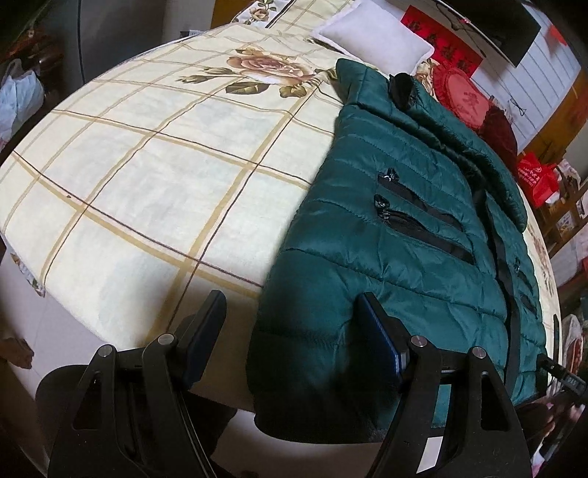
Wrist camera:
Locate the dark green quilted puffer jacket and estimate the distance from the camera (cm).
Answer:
(x=404, y=235), 14.8 centimetres
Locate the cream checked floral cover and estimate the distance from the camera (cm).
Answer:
(x=147, y=177), 14.9 centimetres
